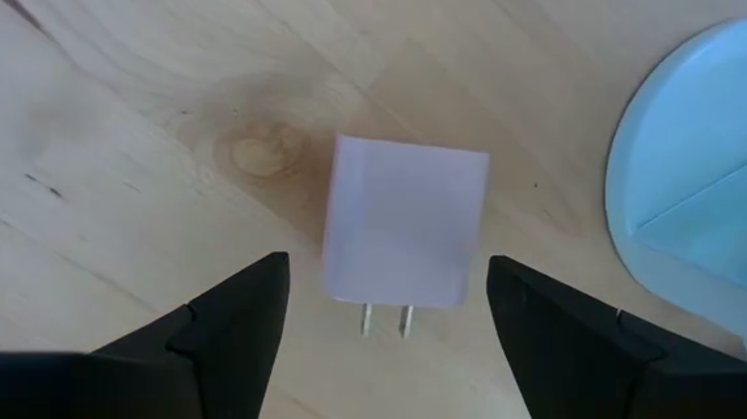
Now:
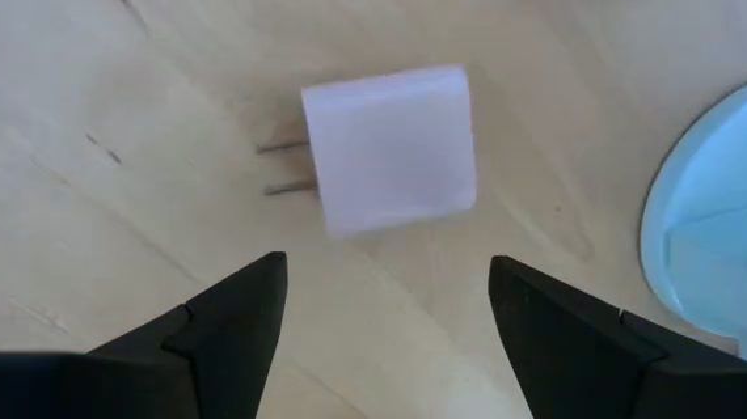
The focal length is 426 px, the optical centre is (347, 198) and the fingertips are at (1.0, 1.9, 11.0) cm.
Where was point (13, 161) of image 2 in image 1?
out of view
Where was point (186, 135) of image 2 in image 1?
[125, 160]
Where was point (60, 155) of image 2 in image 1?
out of view
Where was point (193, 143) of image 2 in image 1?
[133, 167]
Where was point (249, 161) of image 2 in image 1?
[197, 178]
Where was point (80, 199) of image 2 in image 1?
[26, 243]
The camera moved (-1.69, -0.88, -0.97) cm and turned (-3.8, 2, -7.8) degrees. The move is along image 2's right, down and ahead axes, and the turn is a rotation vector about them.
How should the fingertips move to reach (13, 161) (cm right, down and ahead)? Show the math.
In image 1: out of view, so can't triangulate
Depth by eye: about 12.6 cm
Right of the camera = (x - centre x) * depth / focal length = (13 - 347) * 12.6 / 426 = -9.9 cm
Down from the camera = (y - centre y) * depth / focal length = (161 - 198) * 12.6 / 426 = -1.1 cm
Offset = (right, down, depth) - fingertips = (-9.9, -1.1, 12.6) - (1.0, 1.9, 11.0) = (-10.9, -3.0, 1.6) cm
Between the fingers? no
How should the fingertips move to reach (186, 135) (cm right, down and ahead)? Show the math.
In image 1: (125, 160)
Lens distortion: small
Without the rotation = (125, 160) rotated by (3.8, -2, 7.8) degrees = (113, 99)
Disparity in x = 113 - 186 = -73 px
Pixels from centre = 113 - 347 = -234 px
Depth = (focal length * move right - pixels from centre * move ahead) / disparity = (426 * (-1.69) - (-234) * (-0.97)) / (-73) = (-719.94 - 226.98) / (-73) = -946.92 / (-73) = 13.0 cm
Right of the camera = (x - centre x) * depth / focal length = (186 - 347) * 13.0 / 426 = -4.9 cm
Down from the camera = (y - centre y) * depth / focal length = (135 - 198) * 13.0 / 426 = -1.9 cm
Offset = (right, down, depth) - fingertips = (-4.9, -1.9, 13.0) - (1.0, 1.9, 11.0) = (-5.9, -3.8, 2.0) cm
Between the fingers? no
